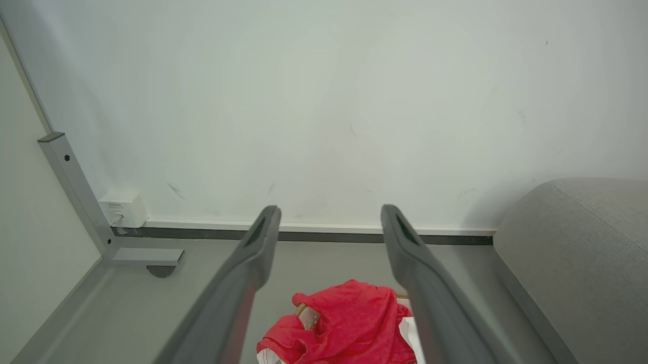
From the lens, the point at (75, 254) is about 515 millimetres away.
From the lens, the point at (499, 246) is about 654 millimetres away.
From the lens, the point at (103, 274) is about 628 millimetres away.
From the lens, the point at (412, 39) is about 514 millimetres away.
